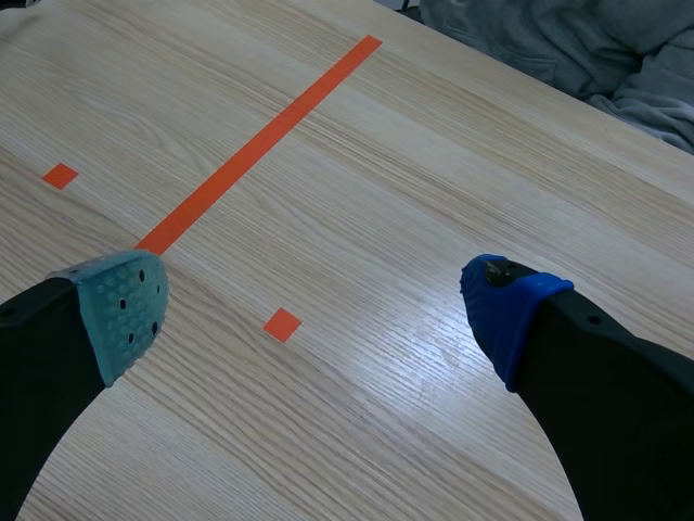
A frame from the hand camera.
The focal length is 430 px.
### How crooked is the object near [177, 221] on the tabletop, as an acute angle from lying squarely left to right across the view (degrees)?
58

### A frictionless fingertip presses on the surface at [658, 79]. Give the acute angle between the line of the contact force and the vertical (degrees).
81

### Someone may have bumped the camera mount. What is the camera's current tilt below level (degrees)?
61

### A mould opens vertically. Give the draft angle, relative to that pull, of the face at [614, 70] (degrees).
38

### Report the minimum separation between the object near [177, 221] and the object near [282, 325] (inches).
4

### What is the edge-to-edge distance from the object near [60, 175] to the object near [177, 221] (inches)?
3

